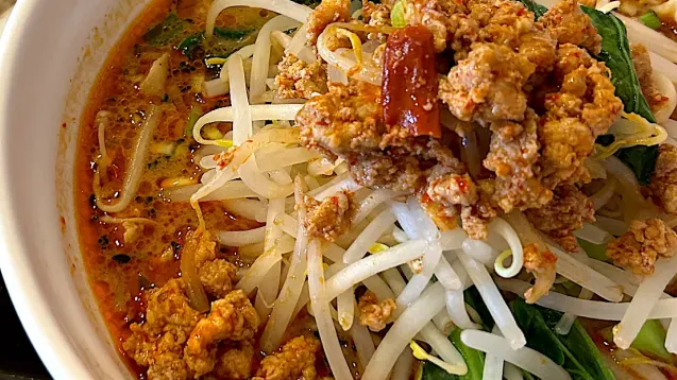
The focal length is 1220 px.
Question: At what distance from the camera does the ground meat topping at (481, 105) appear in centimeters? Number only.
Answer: 28.3

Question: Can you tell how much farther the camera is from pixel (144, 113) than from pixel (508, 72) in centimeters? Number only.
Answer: 7.8

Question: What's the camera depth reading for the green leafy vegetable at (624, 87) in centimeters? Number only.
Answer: 32.2

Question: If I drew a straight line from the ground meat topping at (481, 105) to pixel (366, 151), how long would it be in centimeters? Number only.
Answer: 3.0

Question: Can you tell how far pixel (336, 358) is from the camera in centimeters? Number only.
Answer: 31.3

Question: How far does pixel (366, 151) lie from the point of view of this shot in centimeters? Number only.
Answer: 29.6

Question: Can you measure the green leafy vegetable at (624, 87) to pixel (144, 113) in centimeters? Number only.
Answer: 13.5

